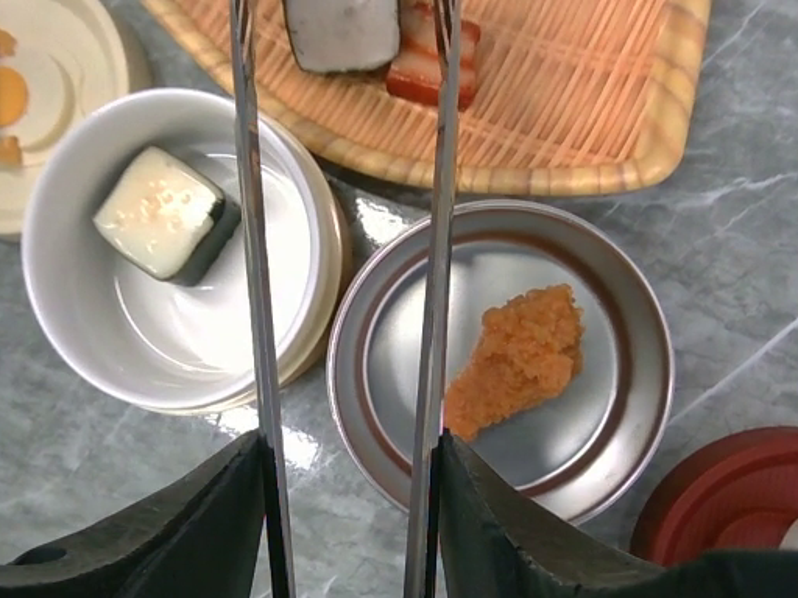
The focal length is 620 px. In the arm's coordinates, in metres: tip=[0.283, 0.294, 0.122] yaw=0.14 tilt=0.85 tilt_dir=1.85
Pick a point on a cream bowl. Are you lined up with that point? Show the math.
Cream bowl: at (161, 346)
Where the gripper would land if it went straight down: (400, 408)
Gap right in the image: about -0.097 m
Gap up in the image: about 0.025 m
Image right, in the arm's axes = (cos(yaw), sin(yaw)) = (cos(0.14), sin(0.14)) = (0.990, 0.140)
Image up, in the arm's axes = (-sin(yaw), cos(yaw)) = (-0.140, 0.990)
Move = gap right * image right + gap up * image up = -0.097 * (0.990, 0.140) + 0.025 * (-0.140, 0.990) = (-0.100, 0.011) m
Goal = tip + move = (0.283, 0.294) + (-0.100, 0.011) = (0.183, 0.305) m
Length of the move = sqrt((-0.100)^2 + 0.011^2) = 0.101 m
Lined up (within 0.02 m)? 0.101 >= 0.02, so no
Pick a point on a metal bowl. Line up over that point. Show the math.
Metal bowl: at (575, 450)
Where the gripper would land if it went straight down: (400, 408)
Gap right in the image: about 0.068 m
Gap up in the image: about -0.016 m
Image right, in the arm's axes = (cos(yaw), sin(yaw)) = (cos(0.14), sin(0.14)) = (0.990, 0.140)
Image up, in the arm's axes = (-sin(yaw), cos(yaw)) = (-0.140, 0.990)
Move = gap right * image right + gap up * image up = 0.068 * (0.990, 0.140) + (-0.016) * (-0.140, 0.990) = (0.070, -0.006) m
Goal = tip + move = (0.283, 0.294) + (0.070, -0.006) = (0.353, 0.288) m
Length of the move = sqrt(0.070^2 + (-0.006)^2) = 0.070 m
Lined up already (within 0.02 m)? 0.070 >= 0.02, so no
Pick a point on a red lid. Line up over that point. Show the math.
Red lid: at (750, 483)
Where the gripper would land if it went straight down: (400, 408)
Gap right in the image: about 0.133 m
Gap up in the image: about -0.026 m
Image right, in the arm's axes = (cos(yaw), sin(yaw)) = (cos(0.14), sin(0.14)) = (0.990, 0.140)
Image up, in the arm's axes = (-sin(yaw), cos(yaw)) = (-0.140, 0.990)
Move = gap right * image right + gap up * image up = 0.133 * (0.990, 0.140) + (-0.026) * (-0.140, 0.990) = (0.135, -0.007) m
Goal = tip + move = (0.283, 0.294) + (0.135, -0.007) = (0.418, 0.287) m
Length of the move = sqrt(0.135^2 + (-0.007)^2) = 0.135 m
Lined up already (within 0.02 m)? 0.135 >= 0.02, so no
